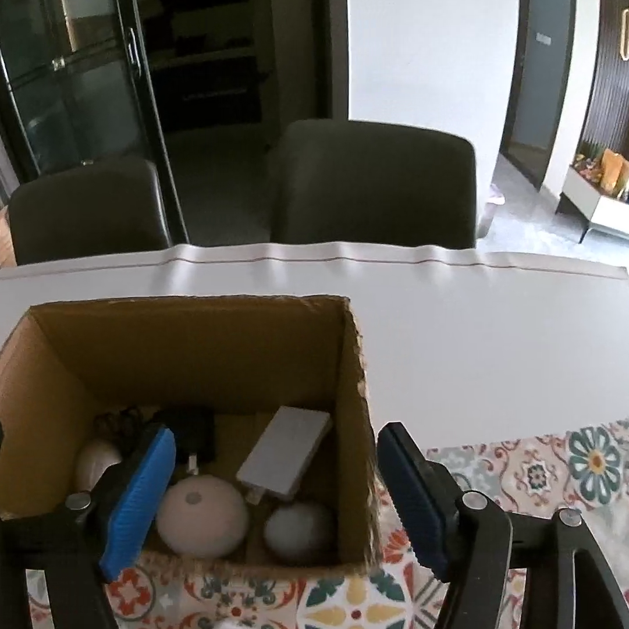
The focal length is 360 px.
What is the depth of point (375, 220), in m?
0.620
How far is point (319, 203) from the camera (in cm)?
62.6
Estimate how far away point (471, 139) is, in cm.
106.1
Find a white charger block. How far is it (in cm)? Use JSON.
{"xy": [281, 456], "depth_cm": 26.5}
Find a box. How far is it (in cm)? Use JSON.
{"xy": [239, 356], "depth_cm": 25.0}
